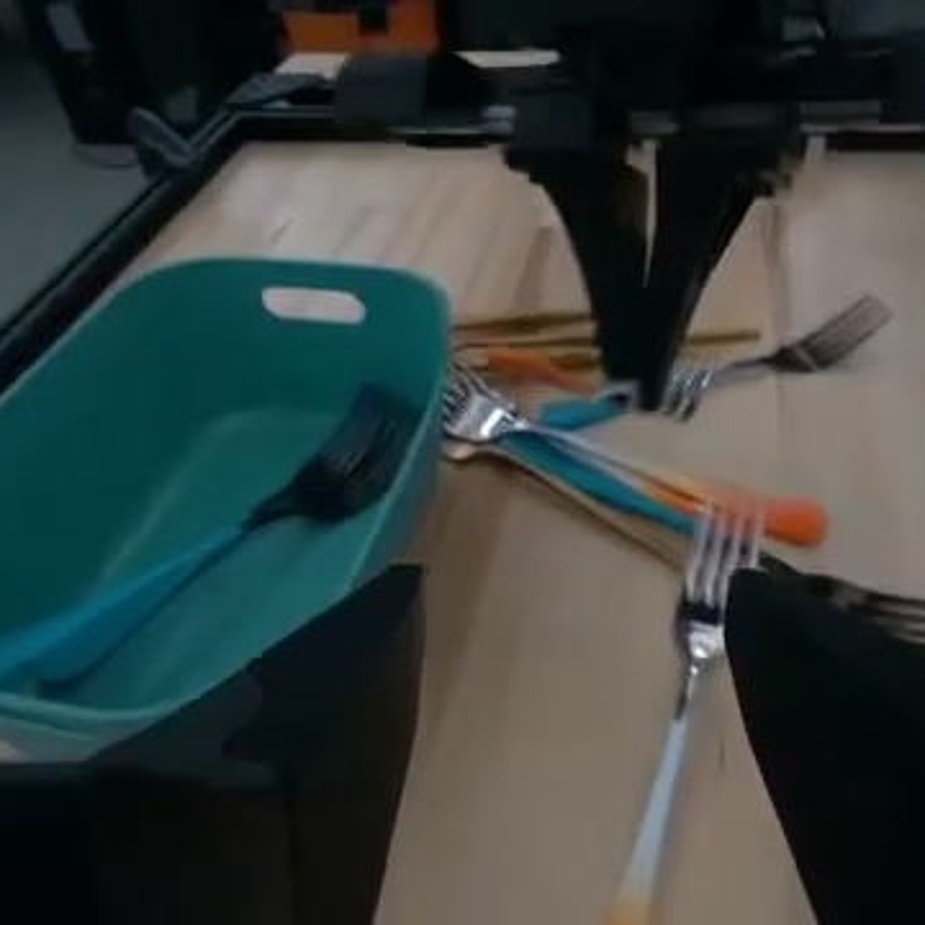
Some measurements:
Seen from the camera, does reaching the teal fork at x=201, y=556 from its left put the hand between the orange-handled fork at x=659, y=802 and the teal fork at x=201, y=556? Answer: No.
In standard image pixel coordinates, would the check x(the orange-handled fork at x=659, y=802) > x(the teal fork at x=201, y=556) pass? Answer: Yes.
